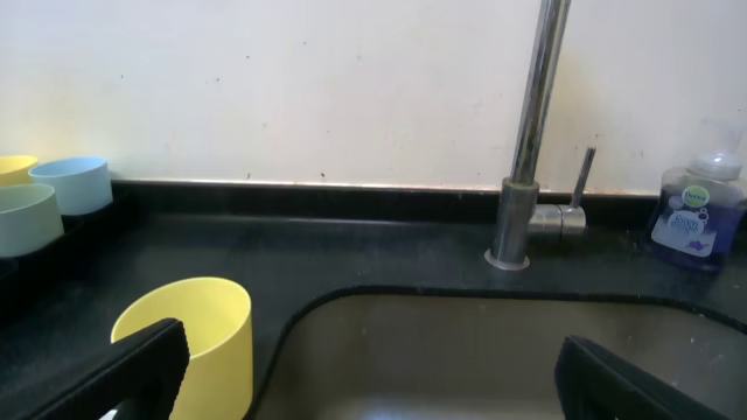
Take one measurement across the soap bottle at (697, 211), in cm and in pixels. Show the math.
True size ~ 12.7 cm
Opposite edges: (682, 265), (716, 151)
Size in the image = sqrt((716 - 682)**2 + (265 - 151)**2) = 119 px
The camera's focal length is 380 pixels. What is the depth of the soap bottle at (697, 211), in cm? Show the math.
Distance = focal length * true size / size in the image = 380 * 12.7 / 119 = 40.6 cm
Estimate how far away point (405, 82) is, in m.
0.443
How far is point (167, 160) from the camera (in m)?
0.499
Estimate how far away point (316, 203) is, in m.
0.497
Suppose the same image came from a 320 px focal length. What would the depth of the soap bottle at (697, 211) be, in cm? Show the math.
Distance = focal length * true size / size in the image = 320 * 12.7 / 119 = 34.2 cm
